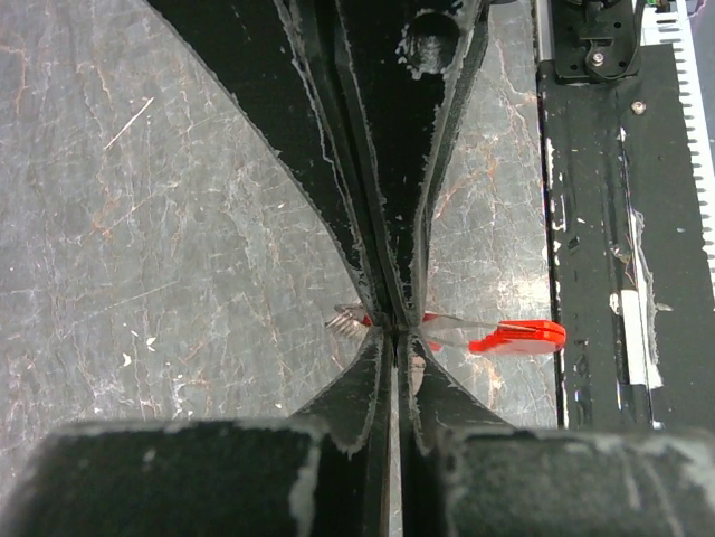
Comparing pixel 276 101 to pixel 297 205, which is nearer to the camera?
pixel 276 101

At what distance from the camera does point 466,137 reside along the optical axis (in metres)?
0.41

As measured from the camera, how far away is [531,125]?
0.40 metres

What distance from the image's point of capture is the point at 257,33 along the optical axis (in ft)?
0.22

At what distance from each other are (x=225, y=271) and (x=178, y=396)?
10.9 cm

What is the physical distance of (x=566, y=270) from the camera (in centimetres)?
36.2

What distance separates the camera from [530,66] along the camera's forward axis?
0.41 metres

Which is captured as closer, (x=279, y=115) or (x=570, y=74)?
(x=279, y=115)

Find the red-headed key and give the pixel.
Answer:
[517, 337]

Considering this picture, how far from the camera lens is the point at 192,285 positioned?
16.90 inches

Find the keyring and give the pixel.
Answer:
(345, 322)

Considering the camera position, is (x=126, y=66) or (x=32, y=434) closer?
(x=32, y=434)

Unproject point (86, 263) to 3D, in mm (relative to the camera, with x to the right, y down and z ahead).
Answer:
(-243, -4, 458)

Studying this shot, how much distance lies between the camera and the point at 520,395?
1.139ft

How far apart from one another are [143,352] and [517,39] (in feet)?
1.40

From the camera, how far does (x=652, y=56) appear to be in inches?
15.36

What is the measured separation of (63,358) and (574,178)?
459 millimetres

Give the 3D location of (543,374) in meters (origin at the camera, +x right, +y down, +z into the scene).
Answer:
(0.139, 0.079, 0.347)

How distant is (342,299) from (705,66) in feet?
1.19
